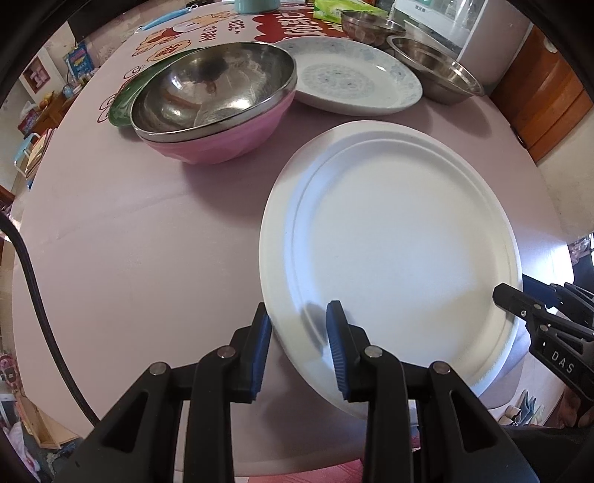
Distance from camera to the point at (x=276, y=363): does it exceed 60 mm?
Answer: Yes
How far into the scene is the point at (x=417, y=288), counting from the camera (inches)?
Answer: 5.7
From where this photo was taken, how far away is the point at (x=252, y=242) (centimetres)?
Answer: 14.9
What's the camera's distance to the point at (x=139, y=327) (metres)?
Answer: 0.128
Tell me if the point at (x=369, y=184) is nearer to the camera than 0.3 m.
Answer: Yes
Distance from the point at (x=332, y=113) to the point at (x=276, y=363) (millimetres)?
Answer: 214
